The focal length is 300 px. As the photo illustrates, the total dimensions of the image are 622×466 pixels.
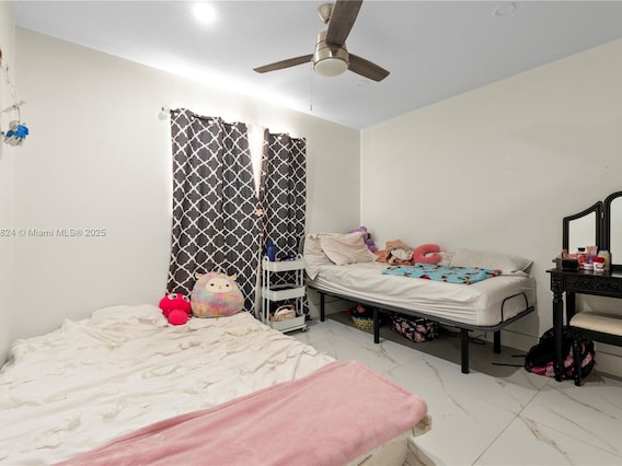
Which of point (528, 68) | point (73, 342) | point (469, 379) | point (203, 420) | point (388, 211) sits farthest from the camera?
point (388, 211)

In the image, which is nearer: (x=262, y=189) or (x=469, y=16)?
(x=469, y=16)

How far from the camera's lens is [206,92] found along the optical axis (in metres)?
3.05

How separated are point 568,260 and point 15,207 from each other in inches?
163

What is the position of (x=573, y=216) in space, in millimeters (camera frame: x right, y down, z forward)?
(2303, -149, 2566)

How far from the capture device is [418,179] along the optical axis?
12.4 ft

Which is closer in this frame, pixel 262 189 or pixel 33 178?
pixel 33 178

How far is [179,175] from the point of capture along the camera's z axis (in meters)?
2.83

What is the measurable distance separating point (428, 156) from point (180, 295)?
3198 mm

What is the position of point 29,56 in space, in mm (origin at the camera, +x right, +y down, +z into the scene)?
(-2077, -1305, 2226)

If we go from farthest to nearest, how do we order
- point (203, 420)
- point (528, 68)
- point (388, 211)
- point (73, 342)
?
point (388, 211) → point (528, 68) → point (73, 342) → point (203, 420)

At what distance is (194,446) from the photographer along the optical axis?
94 cm

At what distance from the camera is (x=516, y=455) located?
59.9 inches

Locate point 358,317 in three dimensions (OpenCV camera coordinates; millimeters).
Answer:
(576, 1015, 3546)

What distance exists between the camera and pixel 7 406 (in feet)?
4.26

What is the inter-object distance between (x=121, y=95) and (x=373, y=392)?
118 inches

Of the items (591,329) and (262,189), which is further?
(262,189)

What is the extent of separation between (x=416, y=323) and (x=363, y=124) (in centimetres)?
282

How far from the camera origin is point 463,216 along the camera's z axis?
3.35m

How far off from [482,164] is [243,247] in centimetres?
275

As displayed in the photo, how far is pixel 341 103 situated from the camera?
3551 mm

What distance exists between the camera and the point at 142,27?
222cm

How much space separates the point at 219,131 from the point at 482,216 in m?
2.92
